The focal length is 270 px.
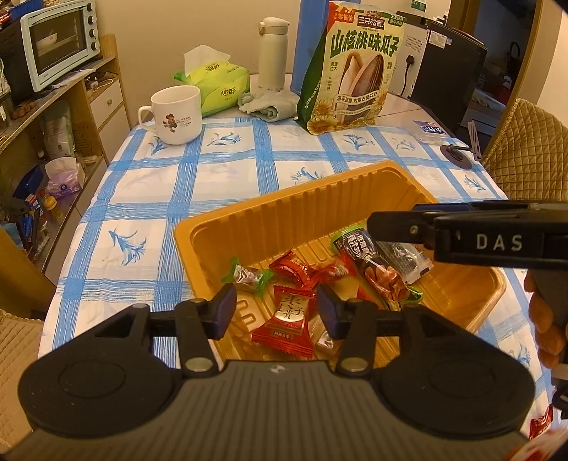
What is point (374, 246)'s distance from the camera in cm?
27.5

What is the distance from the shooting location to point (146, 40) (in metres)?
0.833

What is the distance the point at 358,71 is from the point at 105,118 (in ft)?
3.281

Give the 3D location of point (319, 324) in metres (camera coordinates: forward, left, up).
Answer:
(0.230, -0.039, -0.092)

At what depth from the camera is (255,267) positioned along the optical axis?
271 mm

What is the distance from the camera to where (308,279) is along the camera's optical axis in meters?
0.244

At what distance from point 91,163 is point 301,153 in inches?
35.22

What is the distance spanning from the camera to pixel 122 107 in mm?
1006

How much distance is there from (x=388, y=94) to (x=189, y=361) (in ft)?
2.760

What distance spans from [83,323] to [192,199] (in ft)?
0.672

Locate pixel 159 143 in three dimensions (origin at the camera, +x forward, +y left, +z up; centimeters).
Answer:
(41.3, 20.4, 14.0)

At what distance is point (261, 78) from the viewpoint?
1.934 ft

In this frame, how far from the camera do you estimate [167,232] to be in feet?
0.958

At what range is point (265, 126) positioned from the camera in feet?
1.515

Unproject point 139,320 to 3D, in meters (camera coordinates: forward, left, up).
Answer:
(0.078, 0.047, -0.033)

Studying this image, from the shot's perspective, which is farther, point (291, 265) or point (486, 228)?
point (291, 265)

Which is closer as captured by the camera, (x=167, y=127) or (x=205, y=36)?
(x=167, y=127)

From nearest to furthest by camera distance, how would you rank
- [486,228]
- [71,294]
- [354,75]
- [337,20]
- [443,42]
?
[486,228], [71,294], [337,20], [354,75], [443,42]

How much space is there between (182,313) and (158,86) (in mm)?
1248

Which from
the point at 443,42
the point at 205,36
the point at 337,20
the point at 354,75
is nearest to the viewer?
the point at 337,20

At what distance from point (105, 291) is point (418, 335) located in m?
0.282

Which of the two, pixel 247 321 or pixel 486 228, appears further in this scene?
pixel 247 321

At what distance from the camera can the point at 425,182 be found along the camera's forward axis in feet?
1.315
